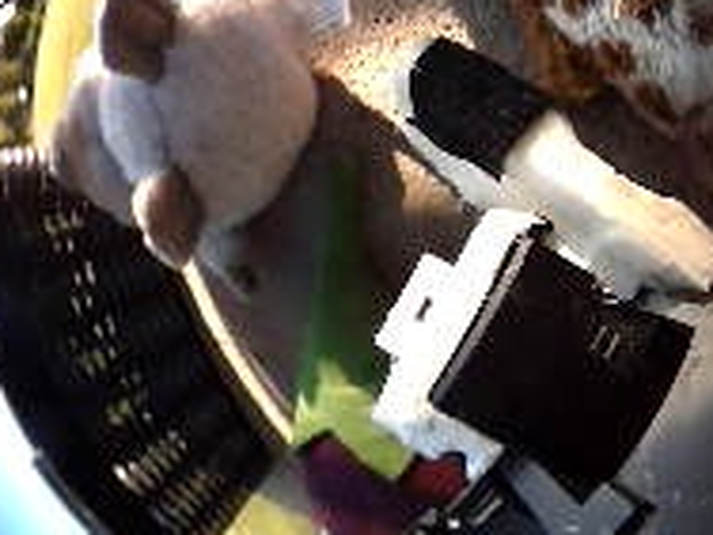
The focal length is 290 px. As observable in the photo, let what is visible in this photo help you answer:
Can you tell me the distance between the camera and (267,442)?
0.728ft

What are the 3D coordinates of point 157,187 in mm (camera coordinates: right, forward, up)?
(-52, 65, 20)

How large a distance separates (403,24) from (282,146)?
2.36 inches

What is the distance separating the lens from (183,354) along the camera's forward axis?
7.37 inches

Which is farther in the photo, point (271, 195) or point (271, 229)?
point (271, 229)

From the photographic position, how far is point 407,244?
104 millimetres

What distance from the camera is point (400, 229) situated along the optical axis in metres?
0.103

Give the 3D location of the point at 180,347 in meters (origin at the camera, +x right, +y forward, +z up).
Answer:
(-0.128, 0.186, -0.059)

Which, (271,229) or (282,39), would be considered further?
(271,229)

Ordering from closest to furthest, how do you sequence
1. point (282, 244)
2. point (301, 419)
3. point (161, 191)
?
point (161, 191)
point (301, 419)
point (282, 244)

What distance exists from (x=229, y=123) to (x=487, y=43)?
0.082 metres

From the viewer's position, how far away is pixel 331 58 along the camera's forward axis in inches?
3.66

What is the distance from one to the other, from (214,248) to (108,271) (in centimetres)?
11.1

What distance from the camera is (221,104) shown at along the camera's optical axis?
0.069 meters

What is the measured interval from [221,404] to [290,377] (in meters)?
0.086

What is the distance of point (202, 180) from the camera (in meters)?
0.078

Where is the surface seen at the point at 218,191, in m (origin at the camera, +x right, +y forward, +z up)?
(-0.044, 0.083, 0.023)

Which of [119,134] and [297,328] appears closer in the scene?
[119,134]

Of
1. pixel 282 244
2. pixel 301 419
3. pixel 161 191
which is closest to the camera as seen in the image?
pixel 161 191

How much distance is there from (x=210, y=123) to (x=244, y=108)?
0.011 m

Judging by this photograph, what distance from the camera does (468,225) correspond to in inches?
3.59

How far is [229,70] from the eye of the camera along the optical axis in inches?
2.56

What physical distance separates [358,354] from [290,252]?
0.219 ft
